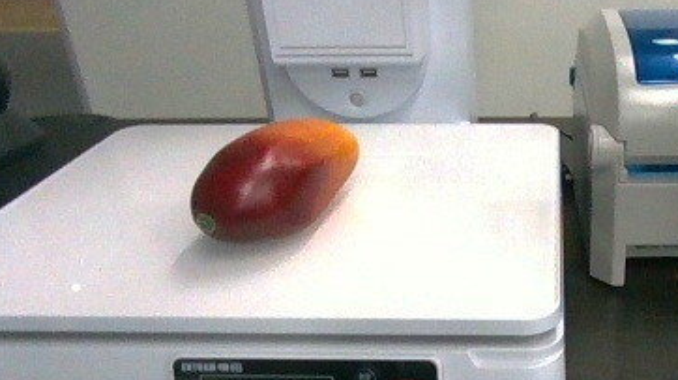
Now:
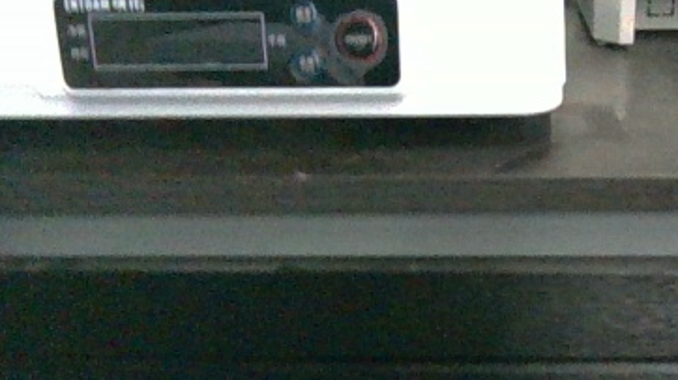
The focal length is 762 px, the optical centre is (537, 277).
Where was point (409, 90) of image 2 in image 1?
out of view
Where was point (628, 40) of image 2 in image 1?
[619, 283]
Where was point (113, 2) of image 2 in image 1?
[218, 366]
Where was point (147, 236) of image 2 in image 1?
out of view
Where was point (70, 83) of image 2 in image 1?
out of view
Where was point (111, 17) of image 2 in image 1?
[217, 376]
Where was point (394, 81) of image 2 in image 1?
out of view
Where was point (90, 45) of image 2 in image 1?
out of view
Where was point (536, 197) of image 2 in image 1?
out of view
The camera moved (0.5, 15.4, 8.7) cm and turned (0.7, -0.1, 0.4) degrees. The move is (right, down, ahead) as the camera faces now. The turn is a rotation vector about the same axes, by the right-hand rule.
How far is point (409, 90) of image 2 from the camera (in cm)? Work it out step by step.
Same point in image 1: out of view, so can't triangulate
Depth ~ 29.6 cm
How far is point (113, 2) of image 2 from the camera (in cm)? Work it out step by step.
Same point in image 1: (218, 366)
Lens distortion: small
Without the rotation = (218, 366) rotated by (-0.7, 0.1, -0.4) degrees = (220, 378)
Parallax in y = 378 - 2 = 376 px
Pixels from centre = 378 - 277 = 101 px
Depth = (focal length * move down - pixels from centre * move ahead) / parallax = (762 * 15.4 - 101 * 8.7) / 376 = (11734.8 - 878.7) / 376 = 10856.1 / 376 = 28.9 cm
